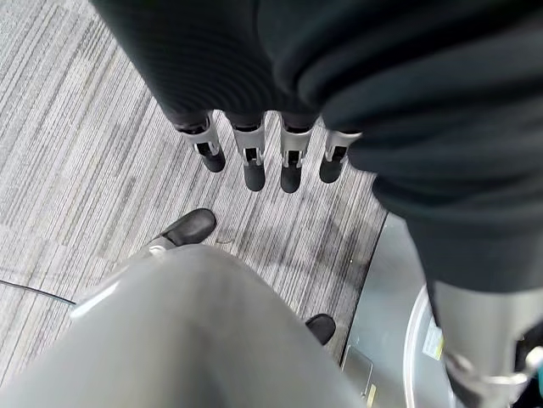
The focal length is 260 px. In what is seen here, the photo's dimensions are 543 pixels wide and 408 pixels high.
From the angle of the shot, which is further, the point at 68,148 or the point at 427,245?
the point at 68,148

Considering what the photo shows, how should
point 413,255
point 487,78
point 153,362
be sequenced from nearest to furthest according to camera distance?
point 487,78 → point 153,362 → point 413,255

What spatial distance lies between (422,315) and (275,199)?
0.328 m

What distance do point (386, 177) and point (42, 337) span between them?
640mm

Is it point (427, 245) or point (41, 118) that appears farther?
point (41, 118)

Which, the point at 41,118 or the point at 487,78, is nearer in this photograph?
the point at 487,78

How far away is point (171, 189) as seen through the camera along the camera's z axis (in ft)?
1.708

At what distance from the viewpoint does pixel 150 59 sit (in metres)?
0.066

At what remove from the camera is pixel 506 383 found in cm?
8.9

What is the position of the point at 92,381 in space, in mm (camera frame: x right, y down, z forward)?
(-91, 80, 130)

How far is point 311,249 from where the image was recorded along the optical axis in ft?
1.835

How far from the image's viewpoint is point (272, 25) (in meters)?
0.051

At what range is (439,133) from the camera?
0.049 m

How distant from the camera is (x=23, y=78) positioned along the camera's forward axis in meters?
0.484

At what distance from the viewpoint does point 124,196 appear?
50.7cm

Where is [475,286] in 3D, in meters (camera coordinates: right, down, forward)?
(0.053, 0.018, 0.071)

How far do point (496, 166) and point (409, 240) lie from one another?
1.513 feet

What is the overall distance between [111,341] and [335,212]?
0.483 m

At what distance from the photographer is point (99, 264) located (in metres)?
0.492

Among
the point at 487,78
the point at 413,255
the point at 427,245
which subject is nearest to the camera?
the point at 487,78

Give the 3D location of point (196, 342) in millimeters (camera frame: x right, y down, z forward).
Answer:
(-47, 70, 153)

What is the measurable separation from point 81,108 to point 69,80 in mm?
58
